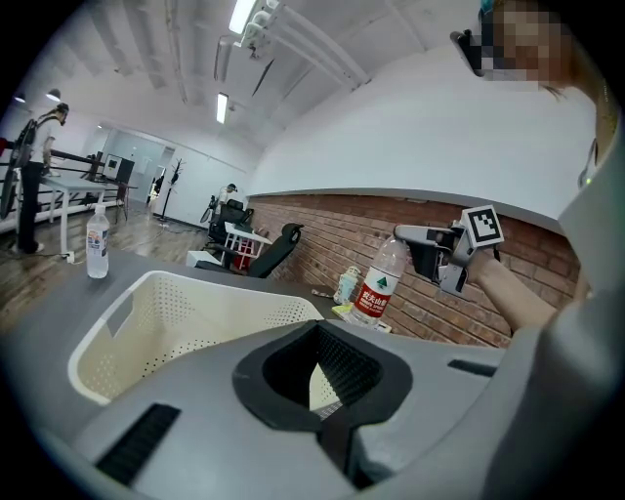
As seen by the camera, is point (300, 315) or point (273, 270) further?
point (273, 270)

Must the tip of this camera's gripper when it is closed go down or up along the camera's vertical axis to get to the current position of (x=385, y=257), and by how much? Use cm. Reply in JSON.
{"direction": "up", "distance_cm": 3.6}

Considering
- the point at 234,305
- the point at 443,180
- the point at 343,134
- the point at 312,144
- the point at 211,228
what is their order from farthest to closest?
the point at 211,228 > the point at 312,144 > the point at 343,134 > the point at 443,180 > the point at 234,305

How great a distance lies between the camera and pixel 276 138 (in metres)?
3.23

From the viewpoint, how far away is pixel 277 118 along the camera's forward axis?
100.33 inches

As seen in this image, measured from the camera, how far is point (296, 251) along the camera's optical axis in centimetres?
144.8

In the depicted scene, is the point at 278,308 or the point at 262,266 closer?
the point at 278,308

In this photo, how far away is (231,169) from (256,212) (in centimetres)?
211.0

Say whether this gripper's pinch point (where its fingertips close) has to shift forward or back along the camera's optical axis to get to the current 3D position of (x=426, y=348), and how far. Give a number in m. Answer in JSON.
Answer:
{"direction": "back", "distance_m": 0.054}

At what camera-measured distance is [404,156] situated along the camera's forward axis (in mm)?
638

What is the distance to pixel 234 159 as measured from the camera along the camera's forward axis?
12.305 feet

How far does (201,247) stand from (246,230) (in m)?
1.53

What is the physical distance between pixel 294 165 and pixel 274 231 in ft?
3.00

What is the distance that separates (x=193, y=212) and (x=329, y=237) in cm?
442.3

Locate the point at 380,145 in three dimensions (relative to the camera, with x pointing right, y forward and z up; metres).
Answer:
(0.422, 0.778, 0.653)

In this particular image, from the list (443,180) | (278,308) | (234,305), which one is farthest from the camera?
(443,180)

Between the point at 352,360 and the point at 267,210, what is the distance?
270.8cm

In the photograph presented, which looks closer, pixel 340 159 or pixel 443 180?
pixel 443 180

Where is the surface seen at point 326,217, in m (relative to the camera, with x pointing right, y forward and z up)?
(0.109, 1.218, 0.257)

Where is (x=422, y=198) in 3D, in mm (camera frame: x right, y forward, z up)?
(543, 621, 246)

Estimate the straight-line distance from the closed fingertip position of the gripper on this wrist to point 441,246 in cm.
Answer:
23.8

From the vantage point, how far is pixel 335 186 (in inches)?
39.95

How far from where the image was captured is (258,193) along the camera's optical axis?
2823mm

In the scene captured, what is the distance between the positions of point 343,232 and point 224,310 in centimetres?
89.8

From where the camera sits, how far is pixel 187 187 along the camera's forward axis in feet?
10.60

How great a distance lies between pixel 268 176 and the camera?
2.60 meters

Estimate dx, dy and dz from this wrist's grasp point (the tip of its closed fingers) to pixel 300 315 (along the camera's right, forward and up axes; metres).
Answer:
(-0.042, 0.248, -0.121)
